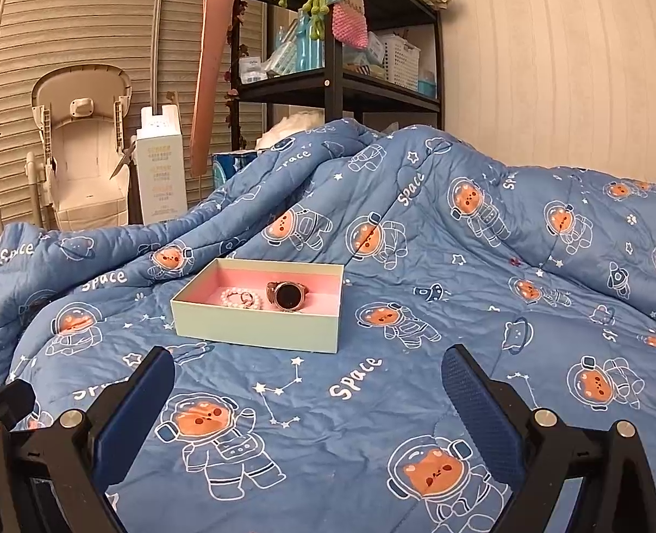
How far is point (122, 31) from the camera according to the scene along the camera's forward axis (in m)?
1.082

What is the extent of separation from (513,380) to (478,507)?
6.53 inches

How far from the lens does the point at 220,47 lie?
0.866 meters

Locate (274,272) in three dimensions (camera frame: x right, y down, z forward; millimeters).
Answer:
(-80, 9, 496)

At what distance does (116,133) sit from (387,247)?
4.289 ft

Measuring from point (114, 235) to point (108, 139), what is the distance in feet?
3.651

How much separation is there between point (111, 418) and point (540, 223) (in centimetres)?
62.3

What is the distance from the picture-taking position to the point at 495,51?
109.0 centimetres

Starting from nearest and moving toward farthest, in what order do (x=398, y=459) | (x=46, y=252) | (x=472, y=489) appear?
1. (x=472, y=489)
2. (x=398, y=459)
3. (x=46, y=252)

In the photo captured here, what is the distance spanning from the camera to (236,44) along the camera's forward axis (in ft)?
3.251

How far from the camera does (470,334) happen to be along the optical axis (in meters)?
0.390

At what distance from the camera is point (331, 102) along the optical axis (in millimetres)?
817

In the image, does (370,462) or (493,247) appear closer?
(370,462)

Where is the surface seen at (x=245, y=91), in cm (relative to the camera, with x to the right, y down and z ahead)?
(-28.2, -60.8, 102.7)

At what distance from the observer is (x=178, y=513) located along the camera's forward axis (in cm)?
15.9

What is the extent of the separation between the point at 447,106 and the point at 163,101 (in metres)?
1.393

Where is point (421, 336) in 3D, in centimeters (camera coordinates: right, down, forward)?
(11.3, 8.5, 38.9)

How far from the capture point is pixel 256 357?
0.350 metres

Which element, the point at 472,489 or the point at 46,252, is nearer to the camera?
the point at 472,489

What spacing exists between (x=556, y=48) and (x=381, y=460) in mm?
1516

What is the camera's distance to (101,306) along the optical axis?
0.379 m

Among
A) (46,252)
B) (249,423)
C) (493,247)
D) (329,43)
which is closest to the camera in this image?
(249,423)

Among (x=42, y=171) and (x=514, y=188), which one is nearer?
(x=514, y=188)
